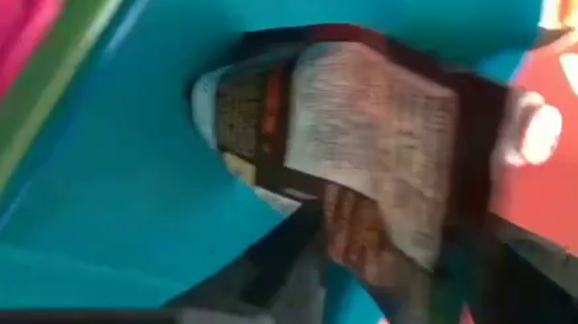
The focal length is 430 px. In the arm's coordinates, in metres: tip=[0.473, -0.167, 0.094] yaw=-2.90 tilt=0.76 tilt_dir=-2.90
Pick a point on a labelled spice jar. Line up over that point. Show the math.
Labelled spice jar: at (363, 158)
Spot straight below the gripper: (370, 205)
Gap right in the image ≈ -0.003 m
Gap up in the image ≈ 0.015 m
Image right, in the arm's axes = (cos(yaw), sin(yaw)) = (cos(-2.90), sin(-2.90)) = (-0.971, -0.239)
Image up, in the arm's axes = (-sin(yaw), cos(yaw)) = (0.239, -0.971)
Move = gap right × image right + gap up × image up = -0.003 × (-0.971, -0.239) + 0.015 × (0.239, -0.971) = (0.006, -0.014) m
Goal = tip + move = (0.473, -0.167) + (0.006, -0.014) = (0.479, -0.181) m
Distance to move = √(0.006² + (-0.014)²) = 0.015 m
Lined up already (within 0.02 m)? 0.015 < 0.02, so yes
